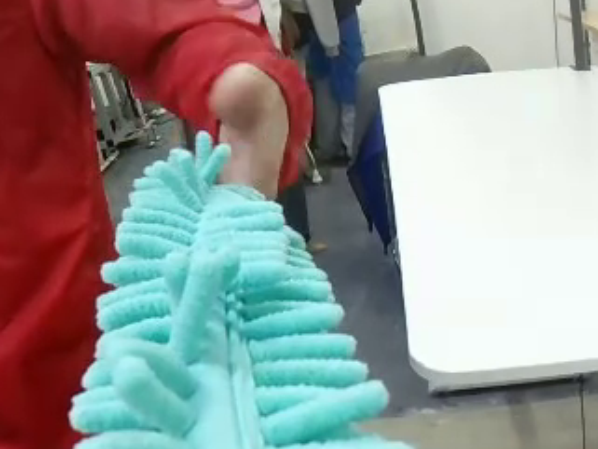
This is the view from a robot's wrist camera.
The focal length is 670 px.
How far back from the lens is the spot at (475, 122) in cm? Answer: From the lens, the spot at (475, 122) is about 119.6 cm away.
Where along the depth axis is the spot at (360, 252), counting from the camera in cm? Answer: The range from the camera to the spot at (360, 252) is 256.4 cm.
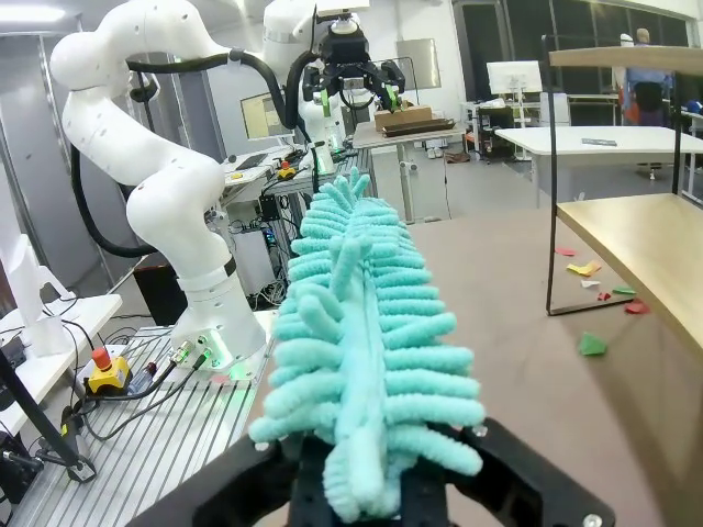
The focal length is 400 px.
How far back from the lens is the spot at (658, 170) in cm? Answer: From the lens, the spot at (658, 170) is about 326.0 cm away.
Where along the depth axis is the spot at (366, 141), counting from the camera in cm? Answer: The range from the camera to the spot at (366, 141) is 205.2 cm.
